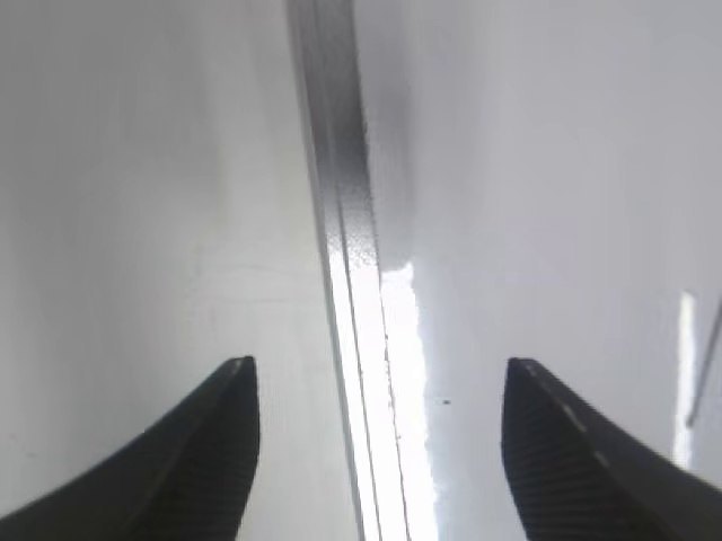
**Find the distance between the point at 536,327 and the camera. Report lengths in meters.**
The point at 536,327 lies at roughly 0.20 m from the camera.

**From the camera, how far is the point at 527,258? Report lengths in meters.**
In camera coordinates, the point at 527,258 has a depth of 0.19 m.

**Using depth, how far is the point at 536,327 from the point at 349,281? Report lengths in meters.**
Between the point at 536,327 and the point at 349,281, the distance is 0.07 m.

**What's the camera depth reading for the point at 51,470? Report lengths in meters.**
The estimated depth of the point at 51,470 from the camera is 0.19 m.

